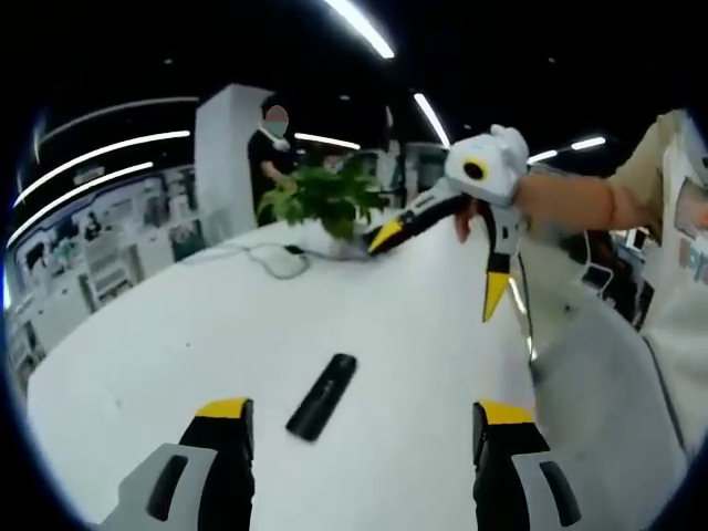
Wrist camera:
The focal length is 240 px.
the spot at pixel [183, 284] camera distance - 23in
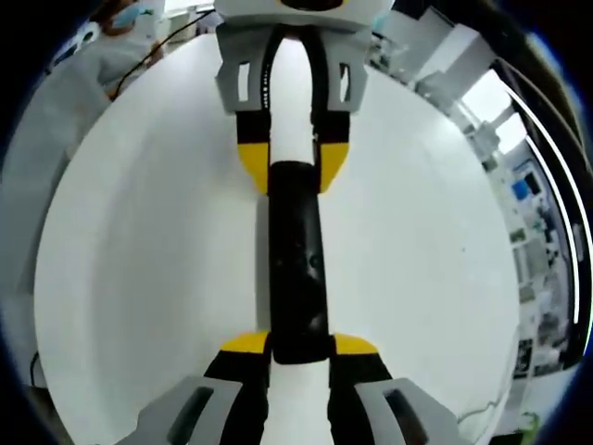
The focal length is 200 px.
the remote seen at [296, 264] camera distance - 5in
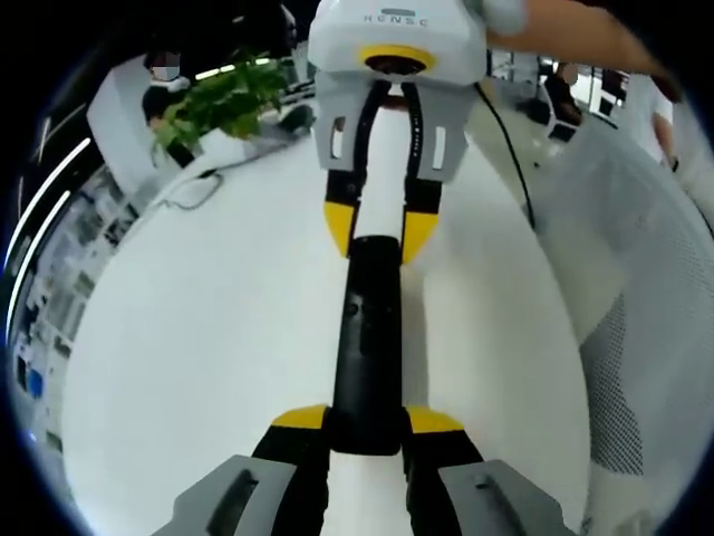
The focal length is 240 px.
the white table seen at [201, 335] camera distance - 8in
